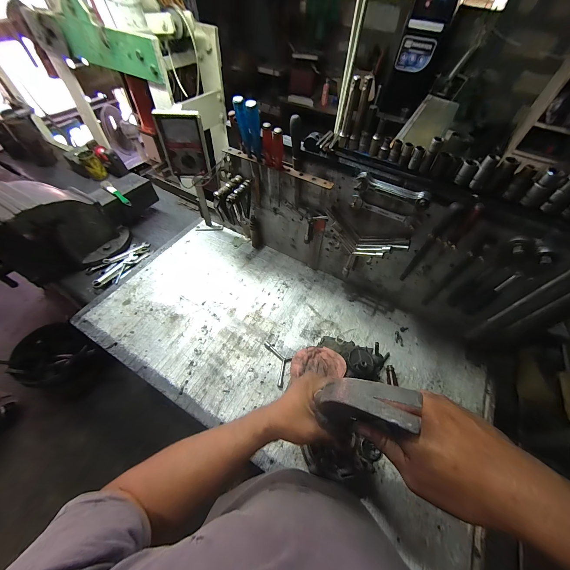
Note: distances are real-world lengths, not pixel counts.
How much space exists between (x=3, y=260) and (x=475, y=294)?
1281 millimetres

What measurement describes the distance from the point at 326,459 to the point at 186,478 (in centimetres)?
22.8

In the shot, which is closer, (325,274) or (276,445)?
(276,445)

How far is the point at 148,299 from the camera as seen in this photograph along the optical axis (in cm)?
79.3

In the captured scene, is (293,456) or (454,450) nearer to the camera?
(454,450)

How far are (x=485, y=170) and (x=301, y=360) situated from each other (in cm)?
56.4

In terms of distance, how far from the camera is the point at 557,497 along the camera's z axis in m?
0.177

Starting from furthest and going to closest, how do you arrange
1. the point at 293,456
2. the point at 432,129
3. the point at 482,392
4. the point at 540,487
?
the point at 432,129 > the point at 482,392 > the point at 293,456 > the point at 540,487

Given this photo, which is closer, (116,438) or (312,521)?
(312,521)

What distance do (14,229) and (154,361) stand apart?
1.710ft

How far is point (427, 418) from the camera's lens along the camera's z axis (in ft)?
0.709

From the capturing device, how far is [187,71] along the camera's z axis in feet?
3.966

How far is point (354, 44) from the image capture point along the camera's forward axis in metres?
0.451

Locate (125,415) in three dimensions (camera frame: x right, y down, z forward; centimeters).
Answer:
(-87.1, 71.0, 133.2)

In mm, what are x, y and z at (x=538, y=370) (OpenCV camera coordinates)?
(1443, 487, 1392)

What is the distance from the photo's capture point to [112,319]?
29.16 inches

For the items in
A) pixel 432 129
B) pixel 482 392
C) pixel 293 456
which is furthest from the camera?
pixel 432 129

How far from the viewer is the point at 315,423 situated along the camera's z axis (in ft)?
1.094

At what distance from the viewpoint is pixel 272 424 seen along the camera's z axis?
354mm

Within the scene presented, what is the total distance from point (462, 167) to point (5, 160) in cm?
216.7

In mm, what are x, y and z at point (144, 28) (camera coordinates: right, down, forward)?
(-541, -990, 942)

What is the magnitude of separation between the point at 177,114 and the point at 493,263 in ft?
2.805

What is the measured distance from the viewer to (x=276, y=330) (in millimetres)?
739
